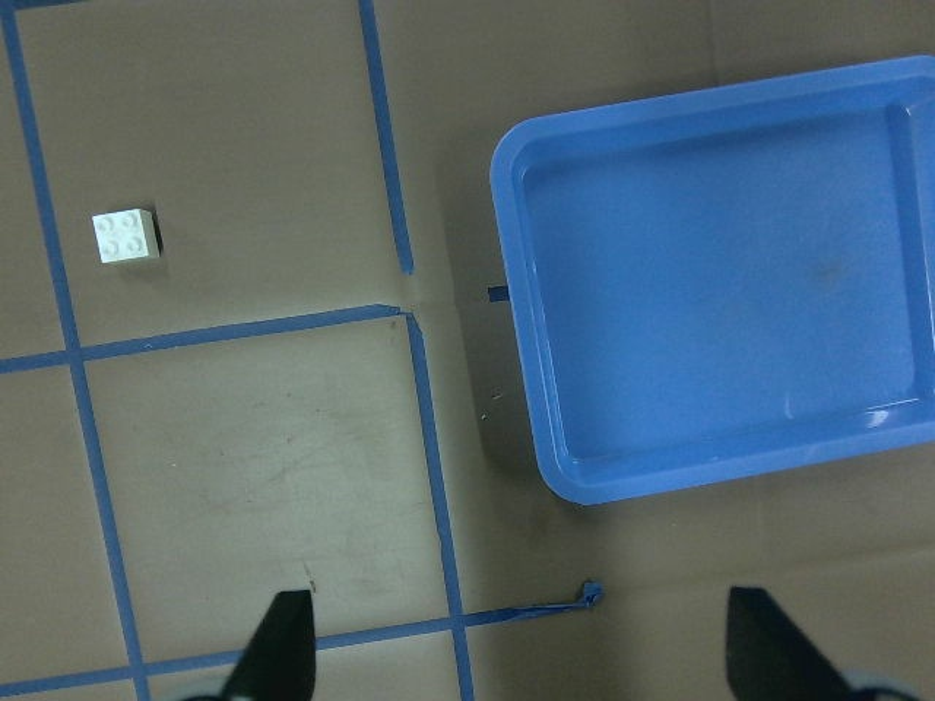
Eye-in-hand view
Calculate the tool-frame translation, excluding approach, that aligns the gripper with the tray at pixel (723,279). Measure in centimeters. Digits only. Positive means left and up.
(-17.2, 7.5)

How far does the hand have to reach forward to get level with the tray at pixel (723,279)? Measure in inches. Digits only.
13.5

